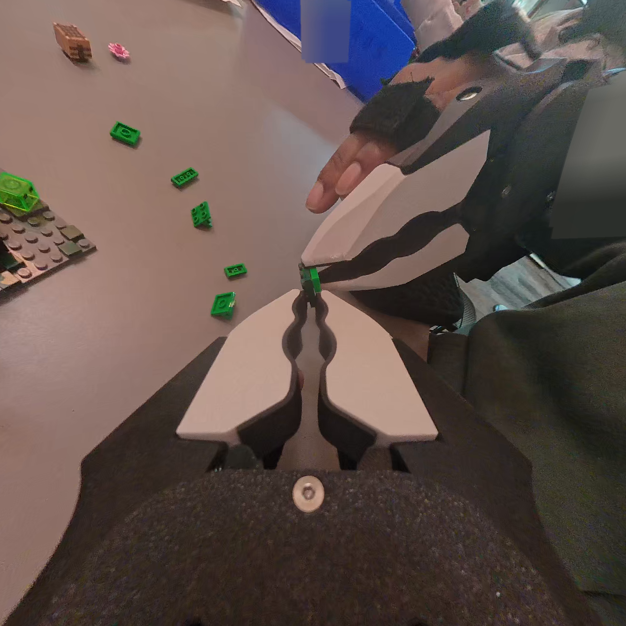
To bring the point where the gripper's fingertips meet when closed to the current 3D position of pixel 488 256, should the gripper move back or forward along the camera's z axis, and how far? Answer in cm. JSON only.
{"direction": "forward", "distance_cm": 16.5}

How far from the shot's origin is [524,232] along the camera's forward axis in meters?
0.273

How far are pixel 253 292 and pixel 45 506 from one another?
0.508ft

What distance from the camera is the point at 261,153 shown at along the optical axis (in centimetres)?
28.4

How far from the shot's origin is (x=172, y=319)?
172 millimetres

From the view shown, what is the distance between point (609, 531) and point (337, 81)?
62.6cm

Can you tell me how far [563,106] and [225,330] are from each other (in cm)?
20.7

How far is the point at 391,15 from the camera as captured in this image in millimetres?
515

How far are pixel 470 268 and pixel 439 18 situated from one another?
1.096ft

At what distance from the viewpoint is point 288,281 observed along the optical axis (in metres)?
0.231

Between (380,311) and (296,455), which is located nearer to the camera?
(296,455)

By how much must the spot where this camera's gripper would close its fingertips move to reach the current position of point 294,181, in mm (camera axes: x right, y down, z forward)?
(-19, -137, 148)

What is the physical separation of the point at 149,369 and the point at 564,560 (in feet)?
0.864

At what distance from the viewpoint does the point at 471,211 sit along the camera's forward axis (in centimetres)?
14.3

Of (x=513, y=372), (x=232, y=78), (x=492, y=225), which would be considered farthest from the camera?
(x=232, y=78)

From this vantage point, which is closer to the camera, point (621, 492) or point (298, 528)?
point (298, 528)

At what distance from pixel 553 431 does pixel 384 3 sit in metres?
0.749

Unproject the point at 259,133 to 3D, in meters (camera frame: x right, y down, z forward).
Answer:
(-0.060, -0.203, 0.296)

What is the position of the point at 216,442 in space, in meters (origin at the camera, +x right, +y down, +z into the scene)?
(-0.023, 0.030, 0.062)

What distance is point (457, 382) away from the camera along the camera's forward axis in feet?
0.815

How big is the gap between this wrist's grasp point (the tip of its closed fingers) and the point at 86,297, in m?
0.132

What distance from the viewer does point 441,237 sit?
0.137 meters

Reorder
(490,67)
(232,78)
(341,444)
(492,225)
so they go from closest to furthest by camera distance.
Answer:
(341,444) < (490,67) < (492,225) < (232,78)

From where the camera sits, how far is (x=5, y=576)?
4.07 inches

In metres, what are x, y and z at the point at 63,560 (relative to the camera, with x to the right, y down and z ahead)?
(-0.041, 0.041, 0.044)

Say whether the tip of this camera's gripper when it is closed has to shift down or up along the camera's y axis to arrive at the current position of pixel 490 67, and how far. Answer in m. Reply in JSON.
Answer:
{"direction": "up", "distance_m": 0.101}

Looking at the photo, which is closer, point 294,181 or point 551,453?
point 551,453
